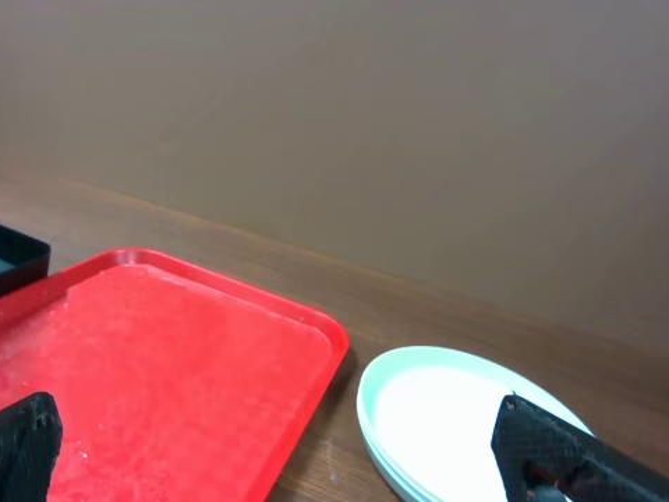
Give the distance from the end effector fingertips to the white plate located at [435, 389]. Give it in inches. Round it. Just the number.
13
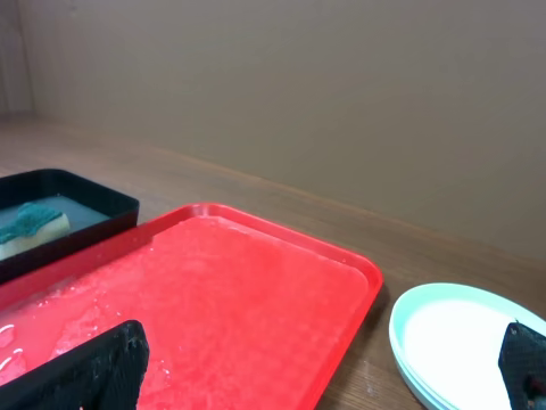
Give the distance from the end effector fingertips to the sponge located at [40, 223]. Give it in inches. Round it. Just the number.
18
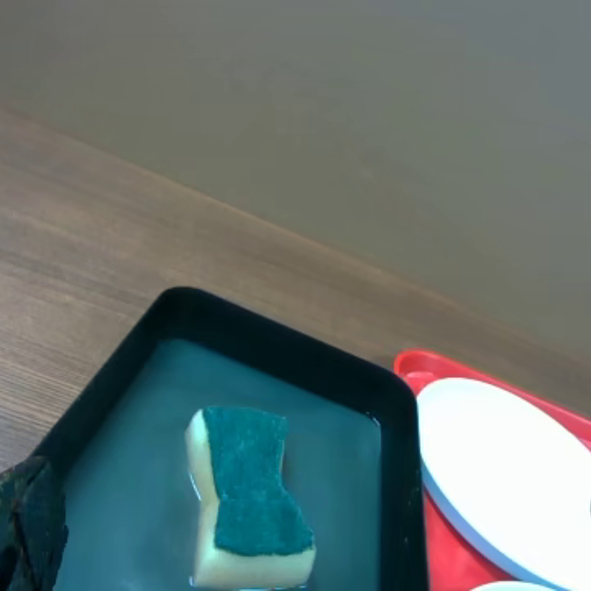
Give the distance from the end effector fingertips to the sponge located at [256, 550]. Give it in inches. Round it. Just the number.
7
